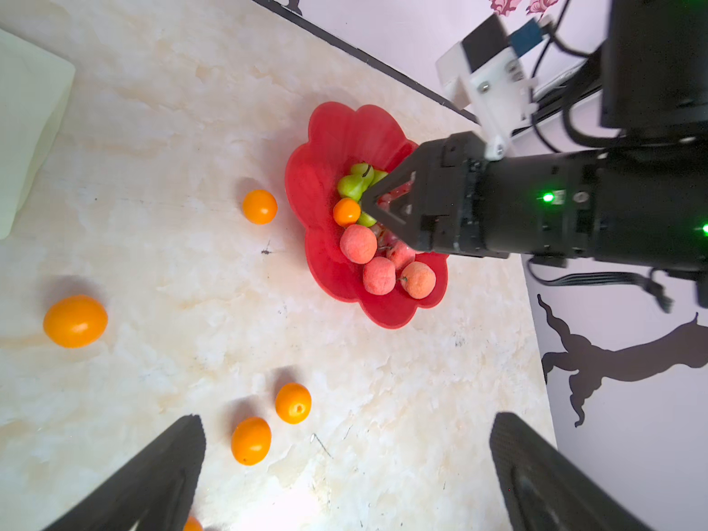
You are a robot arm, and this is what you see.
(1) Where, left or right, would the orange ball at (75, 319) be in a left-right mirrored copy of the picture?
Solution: right
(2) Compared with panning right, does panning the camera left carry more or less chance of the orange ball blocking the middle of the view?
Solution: more
